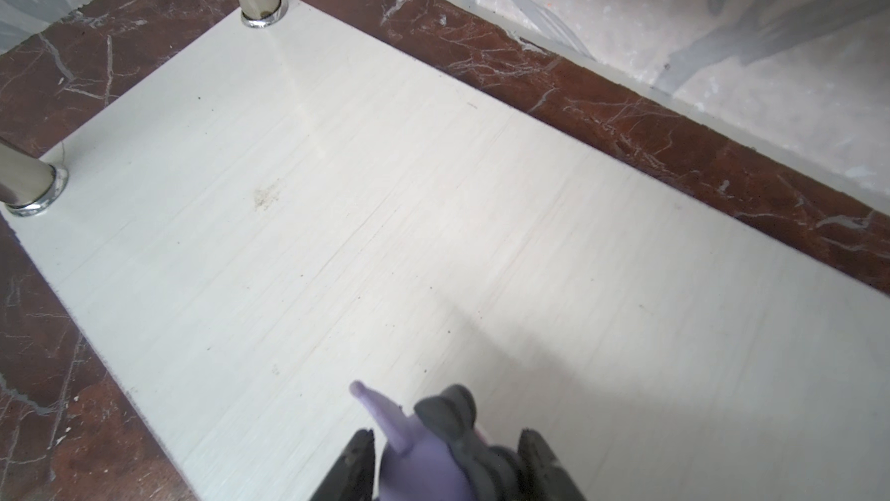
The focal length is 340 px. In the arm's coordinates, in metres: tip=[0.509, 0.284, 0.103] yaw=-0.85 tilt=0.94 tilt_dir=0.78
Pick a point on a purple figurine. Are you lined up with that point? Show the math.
Purple figurine: at (449, 480)
Going straight down, the gripper lands at: (444, 445)
Error right in the picture ≈ 0.003 m
Error up in the picture ≈ -0.006 m
Picture right, in the arm's axes = (cos(yaw), sin(yaw)) = (cos(-0.85), sin(-0.85)) = (0.660, -0.751)
Picture up, in the arm's axes = (-sin(yaw), cos(yaw)) = (0.751, 0.660)
Move = error right × picture right + error up × picture up = 0.003 × (0.660, -0.751) + (-0.006) × (0.751, 0.660) = (-0.003, -0.006) m
Goal = tip + move = (0.509, 0.284) + (-0.003, -0.006) = (0.506, 0.278) m
Length of the move = √((-0.003)² + (-0.006)²) = 0.007 m
Lined up (within 0.02 m)? 0.007 < 0.02, so yes
